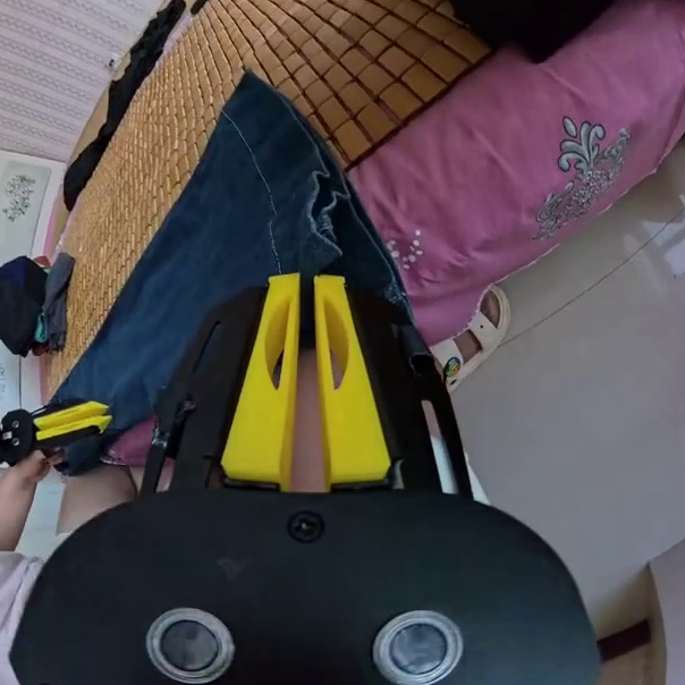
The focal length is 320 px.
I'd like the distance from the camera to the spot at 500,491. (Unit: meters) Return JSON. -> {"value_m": 0.893}
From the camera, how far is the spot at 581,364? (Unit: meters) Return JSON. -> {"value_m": 0.780}
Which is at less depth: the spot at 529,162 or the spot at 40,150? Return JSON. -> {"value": "spot at 529,162"}
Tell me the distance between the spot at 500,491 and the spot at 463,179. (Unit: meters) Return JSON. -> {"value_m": 0.966}
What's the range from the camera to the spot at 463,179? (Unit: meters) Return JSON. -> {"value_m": 0.254}
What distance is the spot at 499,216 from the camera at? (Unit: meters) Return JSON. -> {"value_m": 0.269}
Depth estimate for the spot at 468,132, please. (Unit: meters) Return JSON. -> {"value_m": 0.236}
